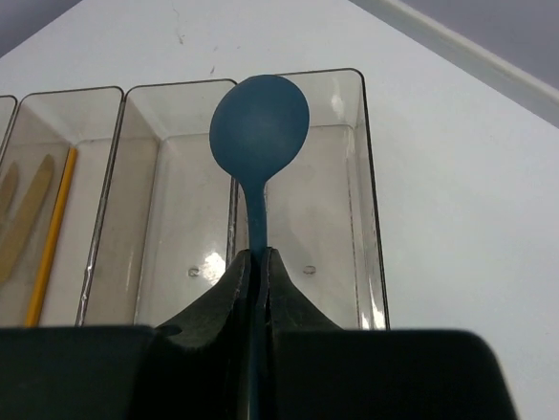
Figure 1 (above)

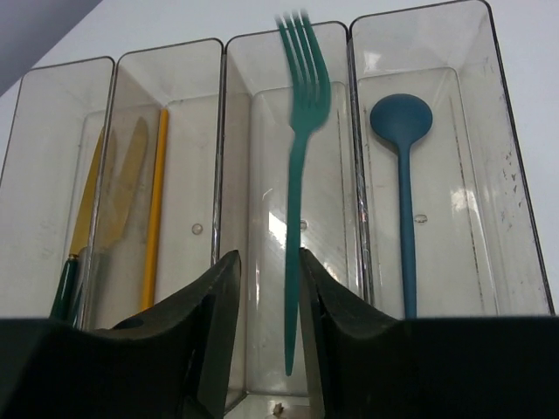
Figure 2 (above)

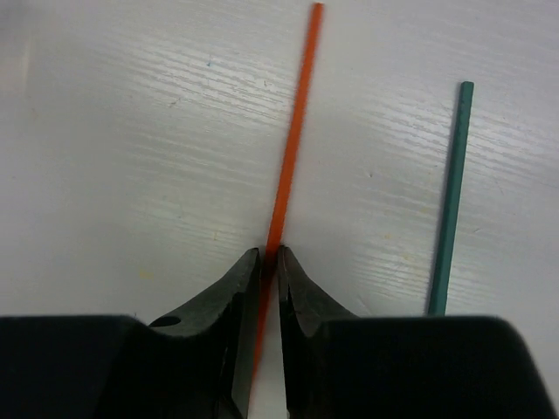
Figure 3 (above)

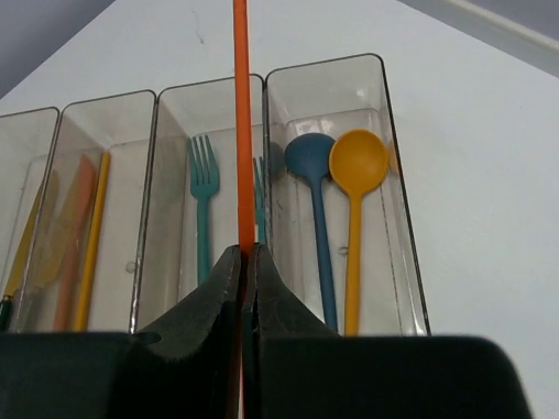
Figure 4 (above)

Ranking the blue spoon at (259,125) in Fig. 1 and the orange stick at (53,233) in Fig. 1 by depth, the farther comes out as the orange stick.
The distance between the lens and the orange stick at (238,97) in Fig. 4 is 5.5 inches.
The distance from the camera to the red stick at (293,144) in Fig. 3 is 5.6 inches.
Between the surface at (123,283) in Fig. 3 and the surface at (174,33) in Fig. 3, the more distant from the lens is the surface at (123,283) in Fig. 3.
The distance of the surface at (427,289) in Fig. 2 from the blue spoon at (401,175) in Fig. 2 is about 2.9 inches.
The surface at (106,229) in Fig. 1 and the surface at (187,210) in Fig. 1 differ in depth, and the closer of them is the surface at (106,229) in Fig. 1.
